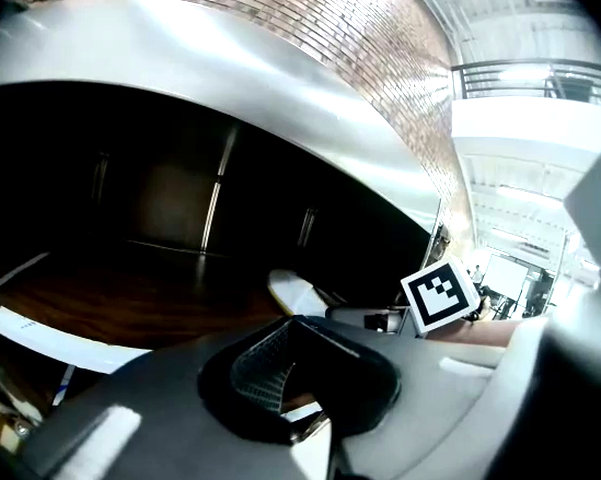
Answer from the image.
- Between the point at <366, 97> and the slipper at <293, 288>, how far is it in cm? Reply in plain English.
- The distance of the slipper at <293, 288> from the point at <366, 97> is about 105.2 cm.
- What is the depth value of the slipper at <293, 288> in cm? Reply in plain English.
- In camera coordinates, the slipper at <293, 288> has a depth of 35.2 cm.
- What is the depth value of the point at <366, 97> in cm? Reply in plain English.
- Measured from the camera, the point at <366, 97> is 73.0 cm away.
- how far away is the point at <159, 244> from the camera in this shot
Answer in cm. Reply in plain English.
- Relative to the camera, the point at <159, 244> sits at a depth of 39.9 cm.
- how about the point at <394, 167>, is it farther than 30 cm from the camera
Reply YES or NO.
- NO
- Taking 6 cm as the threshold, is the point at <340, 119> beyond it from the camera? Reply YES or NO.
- YES
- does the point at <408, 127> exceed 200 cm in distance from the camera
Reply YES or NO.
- NO
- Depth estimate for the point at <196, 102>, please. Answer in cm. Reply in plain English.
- The camera depth at the point at <196, 102> is 6.6 cm.
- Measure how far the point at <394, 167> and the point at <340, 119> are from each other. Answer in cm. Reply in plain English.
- The distance from the point at <394, 167> to the point at <340, 119> is 9.1 cm.
